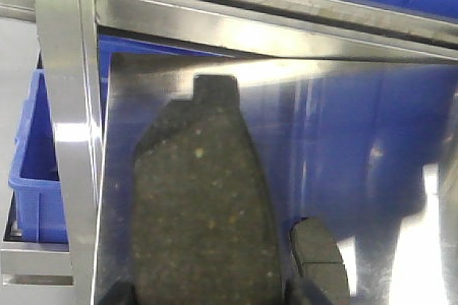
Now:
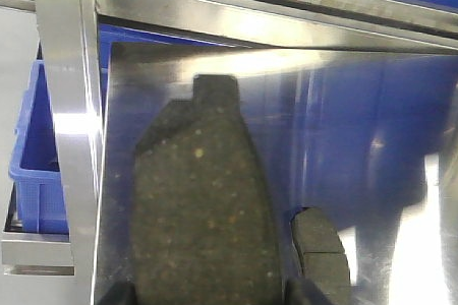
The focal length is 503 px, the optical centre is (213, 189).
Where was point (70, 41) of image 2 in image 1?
[70, 51]
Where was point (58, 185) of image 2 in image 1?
[58, 194]
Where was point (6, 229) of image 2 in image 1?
[5, 238]
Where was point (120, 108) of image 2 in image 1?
[120, 118]
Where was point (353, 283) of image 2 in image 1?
[352, 293]
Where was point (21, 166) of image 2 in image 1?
[21, 175]
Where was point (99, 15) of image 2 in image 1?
[99, 26]
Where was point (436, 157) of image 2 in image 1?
[434, 166]
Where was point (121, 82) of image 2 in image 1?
[121, 92]
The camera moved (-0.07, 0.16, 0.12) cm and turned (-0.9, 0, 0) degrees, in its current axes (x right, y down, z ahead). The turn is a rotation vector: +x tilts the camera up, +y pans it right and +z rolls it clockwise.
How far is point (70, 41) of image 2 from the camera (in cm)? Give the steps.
Same point in image 1: (70, 51)
Lens distortion: small
Corrected for the turn = (70, 51) rotated by (0.9, 0, 0) degrees = (69, 42)
Shift in x = 69 - 70 = -1 px, too small to triangulate
Depth by eye ≈ 58.1 cm
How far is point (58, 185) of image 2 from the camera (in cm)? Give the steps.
Same point in image 1: (58, 194)
Lens distortion: small
Corrected for the turn = (58, 194) rotated by (0.9, 0, 0) degrees = (58, 186)
Shift in y = 186 - 185 = 1 px, too small to triangulate
Depth by eye ≈ 84.7 cm
